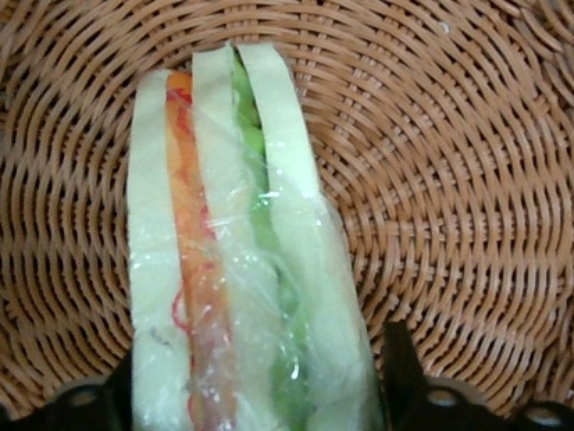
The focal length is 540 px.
1. From the fingertips, how would one move along the gripper's axes to arrive at the basket at (512,166) in meters?
right 0.079, up 0.050 and forward 0.032
2. Give the distance from the end effector fingertips to the sandwich at (236,291). [meters] Just the number.
0.048
